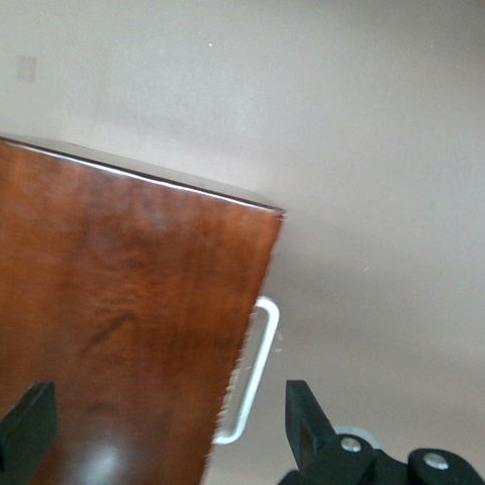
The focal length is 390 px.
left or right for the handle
Right
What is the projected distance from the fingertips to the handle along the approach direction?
0.380 metres
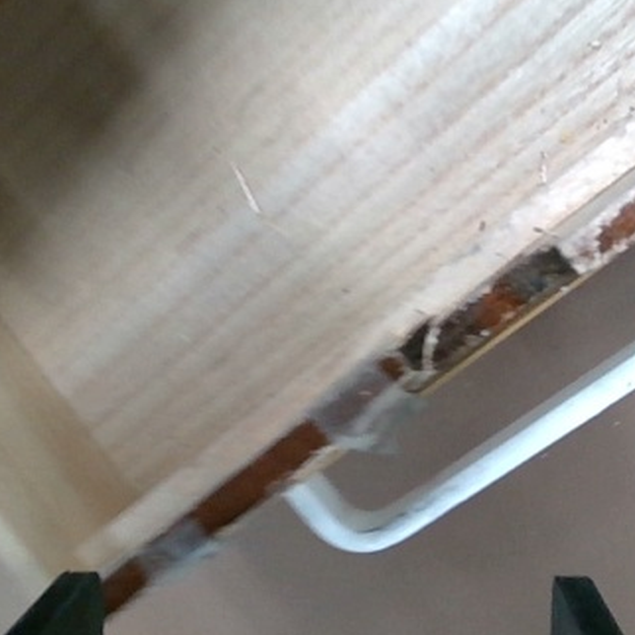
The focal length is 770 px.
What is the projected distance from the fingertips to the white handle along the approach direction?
0.050 metres
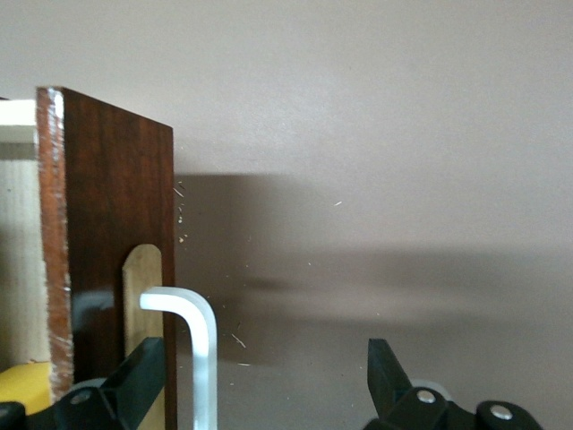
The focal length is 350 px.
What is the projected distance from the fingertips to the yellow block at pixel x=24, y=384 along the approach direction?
0.037 metres
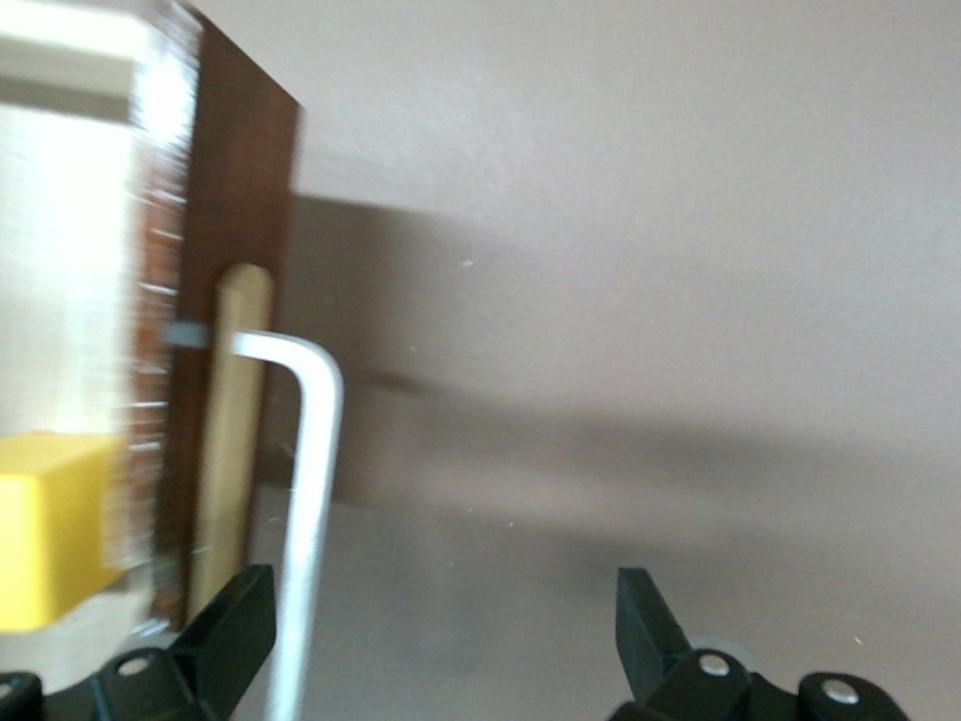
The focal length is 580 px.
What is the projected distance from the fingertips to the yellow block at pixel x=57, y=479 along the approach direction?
0.020 metres
